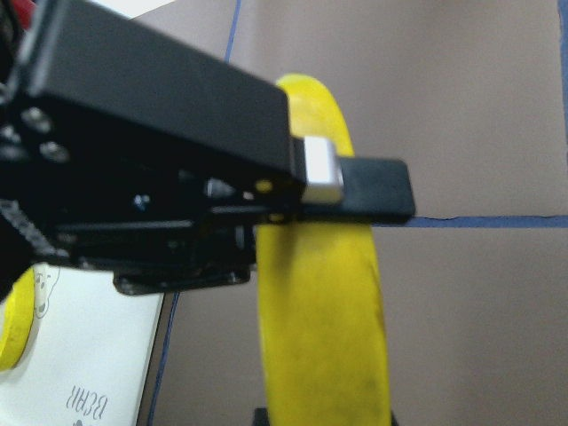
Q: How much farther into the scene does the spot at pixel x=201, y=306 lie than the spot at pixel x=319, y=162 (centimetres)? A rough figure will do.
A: The spot at pixel x=201, y=306 sits 35 cm further back.
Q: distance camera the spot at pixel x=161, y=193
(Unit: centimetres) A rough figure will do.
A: 11 cm, roughly.
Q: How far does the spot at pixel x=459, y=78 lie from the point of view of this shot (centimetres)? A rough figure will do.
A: The camera is 39 cm from the spot at pixel x=459, y=78.
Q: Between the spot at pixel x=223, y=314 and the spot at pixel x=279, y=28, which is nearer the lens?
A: The spot at pixel x=223, y=314 is nearer the lens.
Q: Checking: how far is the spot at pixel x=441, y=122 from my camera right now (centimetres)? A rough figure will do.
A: Close to 38 cm.
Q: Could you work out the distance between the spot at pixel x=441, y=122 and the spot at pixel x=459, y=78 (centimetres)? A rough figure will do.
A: 5 cm or so.
